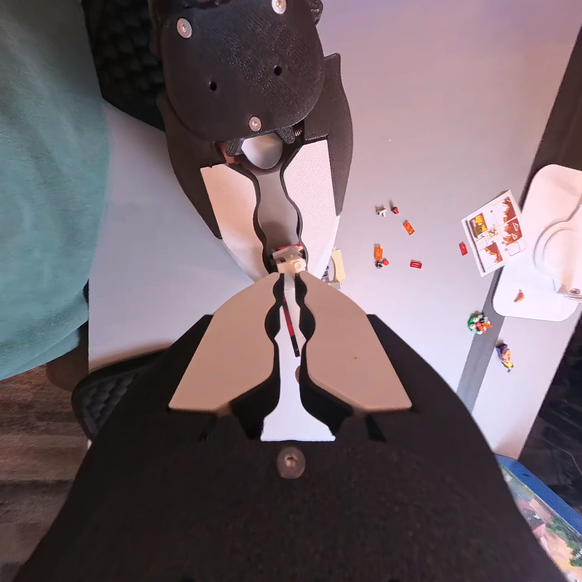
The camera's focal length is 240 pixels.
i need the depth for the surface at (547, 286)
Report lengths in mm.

393 mm.

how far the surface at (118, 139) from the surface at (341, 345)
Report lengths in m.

0.331 m.

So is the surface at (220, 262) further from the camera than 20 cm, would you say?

Yes.

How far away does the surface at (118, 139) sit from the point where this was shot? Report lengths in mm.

266 mm.

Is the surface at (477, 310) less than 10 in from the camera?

No.

